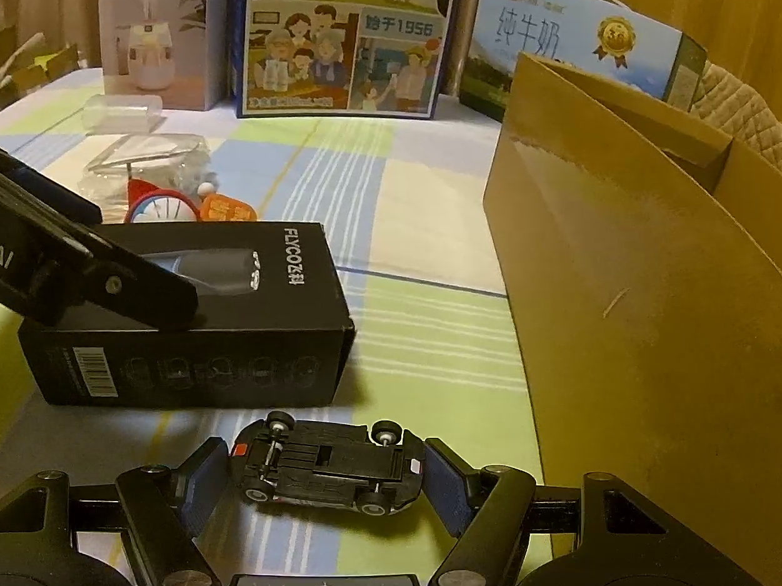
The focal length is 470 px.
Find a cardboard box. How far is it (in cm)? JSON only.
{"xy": [663, 271], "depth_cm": 10.5}
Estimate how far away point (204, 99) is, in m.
0.432
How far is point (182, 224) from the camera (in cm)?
20.4
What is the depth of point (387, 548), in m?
0.148
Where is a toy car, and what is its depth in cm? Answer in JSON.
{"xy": [357, 468], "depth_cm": 13.1}
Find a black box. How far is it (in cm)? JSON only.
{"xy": [270, 335], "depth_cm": 16.3}
